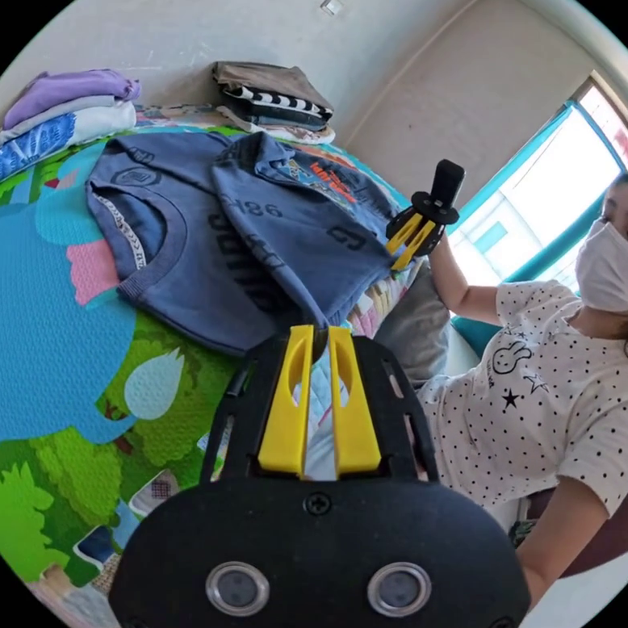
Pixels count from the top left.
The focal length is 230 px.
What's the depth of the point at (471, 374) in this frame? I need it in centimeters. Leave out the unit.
41.5
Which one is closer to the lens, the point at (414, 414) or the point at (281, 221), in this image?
point at (414, 414)
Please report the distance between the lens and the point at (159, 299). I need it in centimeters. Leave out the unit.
19.5
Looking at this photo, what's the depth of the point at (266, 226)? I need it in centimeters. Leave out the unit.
33.5
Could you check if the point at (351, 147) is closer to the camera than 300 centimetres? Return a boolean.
True
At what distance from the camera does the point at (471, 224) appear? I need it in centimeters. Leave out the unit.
163.6
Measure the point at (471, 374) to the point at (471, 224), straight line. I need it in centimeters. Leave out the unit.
186.1
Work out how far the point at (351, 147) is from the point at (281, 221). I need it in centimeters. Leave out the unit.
196.1
